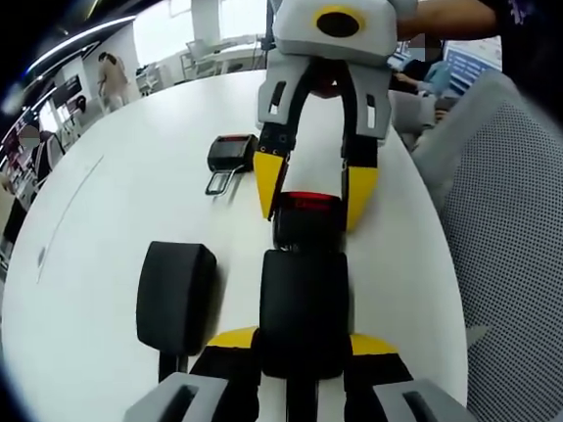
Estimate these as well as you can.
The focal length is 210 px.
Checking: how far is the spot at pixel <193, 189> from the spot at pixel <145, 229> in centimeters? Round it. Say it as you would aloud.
seven centimetres
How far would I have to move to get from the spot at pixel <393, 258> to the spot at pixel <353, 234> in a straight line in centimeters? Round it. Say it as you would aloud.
four centimetres
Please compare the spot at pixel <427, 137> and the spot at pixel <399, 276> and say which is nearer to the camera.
the spot at pixel <399, 276>
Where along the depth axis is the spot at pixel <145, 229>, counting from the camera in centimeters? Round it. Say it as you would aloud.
eighteen centimetres
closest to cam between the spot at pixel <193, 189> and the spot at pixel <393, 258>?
the spot at pixel <393, 258>
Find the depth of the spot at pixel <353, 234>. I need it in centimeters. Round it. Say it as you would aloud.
sixteen centimetres
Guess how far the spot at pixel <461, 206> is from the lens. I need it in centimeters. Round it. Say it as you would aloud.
sixteen centimetres
